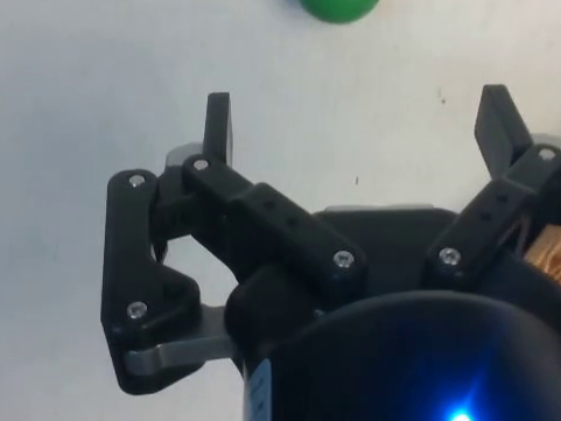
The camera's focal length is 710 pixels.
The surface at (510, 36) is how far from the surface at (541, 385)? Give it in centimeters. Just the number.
30.3
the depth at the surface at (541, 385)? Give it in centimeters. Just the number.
10.7
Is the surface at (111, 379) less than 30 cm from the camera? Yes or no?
No.
